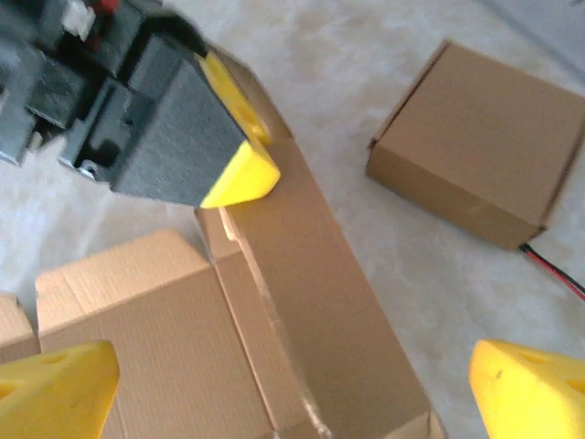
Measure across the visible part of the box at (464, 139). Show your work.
True size ≈ 15.1 cm
Opposite edges: (395, 109), (564, 182)
Apparent size = √((564 - 395)² + (182 - 109)²) = 184 px
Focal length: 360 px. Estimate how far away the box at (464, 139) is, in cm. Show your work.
Depth = focal length × true size / apparent size = 360 × 15.1 / 184 = 29.5 cm
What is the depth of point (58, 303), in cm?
30.4
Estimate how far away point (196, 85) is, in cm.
12.5
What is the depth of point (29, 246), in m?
0.323
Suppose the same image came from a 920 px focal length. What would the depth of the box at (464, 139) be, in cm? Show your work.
Depth = focal length × true size / apparent size = 920 × 15.1 / 184 = 75.5 cm
